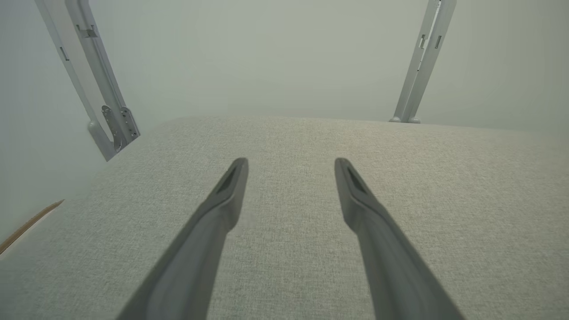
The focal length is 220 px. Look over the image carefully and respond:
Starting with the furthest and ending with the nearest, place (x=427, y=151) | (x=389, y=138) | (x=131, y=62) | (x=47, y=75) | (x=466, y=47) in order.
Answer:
1. (x=131, y=62)
2. (x=466, y=47)
3. (x=47, y=75)
4. (x=389, y=138)
5. (x=427, y=151)

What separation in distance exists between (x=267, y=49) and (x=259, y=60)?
0.142 ft

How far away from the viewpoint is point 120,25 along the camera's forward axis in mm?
637

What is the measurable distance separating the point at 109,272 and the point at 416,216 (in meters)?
0.307

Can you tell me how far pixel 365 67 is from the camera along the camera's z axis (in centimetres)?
67.1

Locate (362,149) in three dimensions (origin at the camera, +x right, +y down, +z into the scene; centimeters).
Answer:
(12.3, -0.6, 33.6)

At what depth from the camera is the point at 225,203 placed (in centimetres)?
7.9

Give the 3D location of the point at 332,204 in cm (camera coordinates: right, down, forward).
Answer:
(5.5, 5.9, 24.5)

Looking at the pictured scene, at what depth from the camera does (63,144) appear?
0.582m

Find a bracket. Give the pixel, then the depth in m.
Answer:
[106,116], 0.778 m

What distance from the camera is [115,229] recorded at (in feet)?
0.734

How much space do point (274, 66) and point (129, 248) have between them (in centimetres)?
61.9

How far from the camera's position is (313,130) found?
39.2 centimetres

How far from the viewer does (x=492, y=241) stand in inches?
8.10

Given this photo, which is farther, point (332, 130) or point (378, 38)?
point (378, 38)

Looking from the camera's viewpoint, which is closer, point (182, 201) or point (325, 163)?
point (182, 201)

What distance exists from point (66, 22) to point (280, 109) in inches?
27.46

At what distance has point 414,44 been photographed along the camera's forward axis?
0.624 meters
